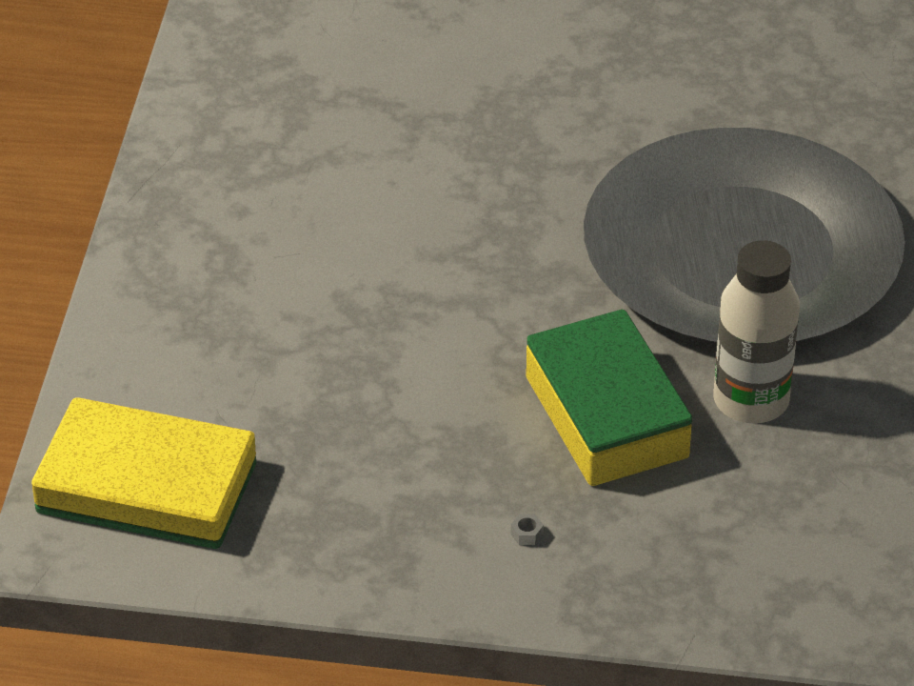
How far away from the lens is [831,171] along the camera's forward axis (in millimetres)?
1965

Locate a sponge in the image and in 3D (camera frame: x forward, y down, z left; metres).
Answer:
(608, 397), at (1.794, 0.031, -0.087)

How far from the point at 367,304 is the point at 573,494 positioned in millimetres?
198

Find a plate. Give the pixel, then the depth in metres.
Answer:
(730, 200), 1.959 metres

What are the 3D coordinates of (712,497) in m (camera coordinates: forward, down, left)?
(1.785, 0.088, -0.146)

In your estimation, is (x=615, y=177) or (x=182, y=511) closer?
(x=182, y=511)

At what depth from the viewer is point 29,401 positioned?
2803 mm

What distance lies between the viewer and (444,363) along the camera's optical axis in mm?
1863

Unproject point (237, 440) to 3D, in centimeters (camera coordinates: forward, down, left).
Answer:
(178.2, 5.6, 12.5)

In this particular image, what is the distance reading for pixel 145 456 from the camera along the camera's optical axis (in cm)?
177.3

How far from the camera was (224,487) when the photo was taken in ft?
5.763

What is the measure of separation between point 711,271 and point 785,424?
131 millimetres

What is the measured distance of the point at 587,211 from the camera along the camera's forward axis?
1.933 m

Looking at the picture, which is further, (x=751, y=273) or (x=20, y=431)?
(x=20, y=431)

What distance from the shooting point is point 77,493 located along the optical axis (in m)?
1.755

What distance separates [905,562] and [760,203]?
0.989ft

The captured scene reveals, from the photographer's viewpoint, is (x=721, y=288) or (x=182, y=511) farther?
(x=721, y=288)

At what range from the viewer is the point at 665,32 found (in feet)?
6.837

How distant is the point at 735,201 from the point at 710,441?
205 millimetres
